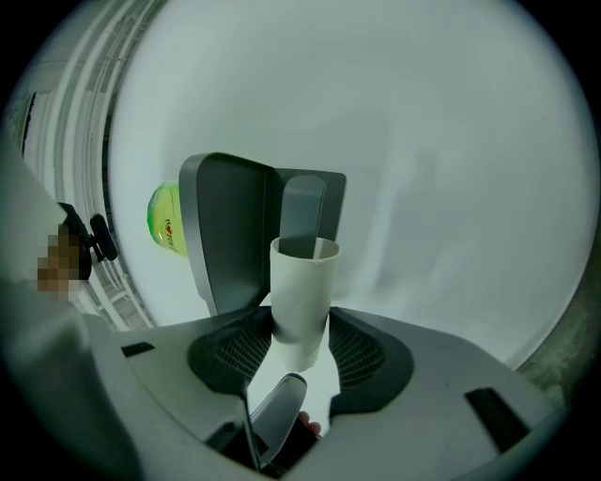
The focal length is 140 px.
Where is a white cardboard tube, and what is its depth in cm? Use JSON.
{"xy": [301, 283], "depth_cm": 7.0}
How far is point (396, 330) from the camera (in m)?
0.052
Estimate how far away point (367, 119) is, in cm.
9.7
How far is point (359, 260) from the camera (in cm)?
14.2
